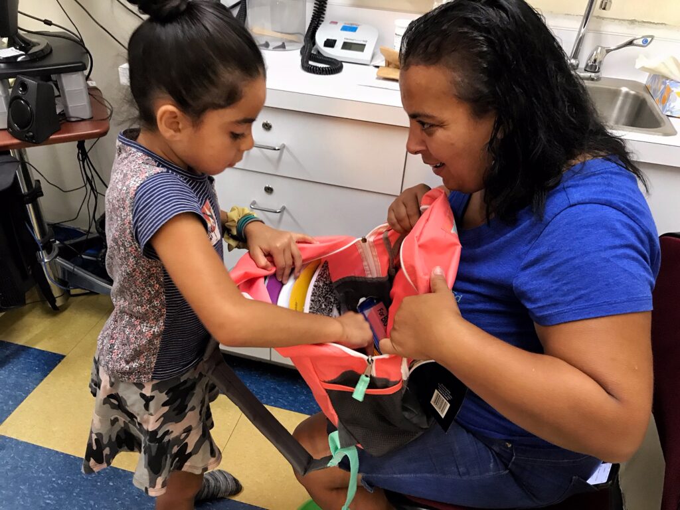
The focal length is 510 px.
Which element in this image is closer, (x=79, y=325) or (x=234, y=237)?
(x=234, y=237)

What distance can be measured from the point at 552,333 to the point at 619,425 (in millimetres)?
130

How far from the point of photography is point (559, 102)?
2.41ft

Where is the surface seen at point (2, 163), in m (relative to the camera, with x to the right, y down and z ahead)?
(-1.07, -0.29, 1.64)

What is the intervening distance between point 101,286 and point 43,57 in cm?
79

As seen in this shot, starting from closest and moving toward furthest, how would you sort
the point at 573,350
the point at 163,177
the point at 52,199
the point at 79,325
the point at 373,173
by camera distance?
the point at 573,350 → the point at 163,177 → the point at 373,173 → the point at 79,325 → the point at 52,199

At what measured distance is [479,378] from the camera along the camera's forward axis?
672mm

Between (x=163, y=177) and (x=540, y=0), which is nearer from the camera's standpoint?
(x=163, y=177)

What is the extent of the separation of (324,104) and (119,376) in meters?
0.79

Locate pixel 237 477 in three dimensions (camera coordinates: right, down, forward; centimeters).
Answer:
(-30, 65, 150)

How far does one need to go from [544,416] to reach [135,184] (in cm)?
66

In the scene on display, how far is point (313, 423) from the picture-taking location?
43.9 inches

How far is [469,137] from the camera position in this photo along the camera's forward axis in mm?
743

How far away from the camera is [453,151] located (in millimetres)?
764

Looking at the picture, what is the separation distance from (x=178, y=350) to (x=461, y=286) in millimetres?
534

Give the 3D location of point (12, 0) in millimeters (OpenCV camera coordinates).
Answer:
(-926, -720, 1452)

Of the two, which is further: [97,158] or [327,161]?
[97,158]

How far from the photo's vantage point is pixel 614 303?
616 mm

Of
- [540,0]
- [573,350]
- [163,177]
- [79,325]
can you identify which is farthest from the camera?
[79,325]

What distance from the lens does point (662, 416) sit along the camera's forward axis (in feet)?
2.73

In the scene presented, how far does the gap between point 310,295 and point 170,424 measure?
0.39 metres

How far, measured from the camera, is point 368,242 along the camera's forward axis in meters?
0.98

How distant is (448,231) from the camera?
81 centimetres
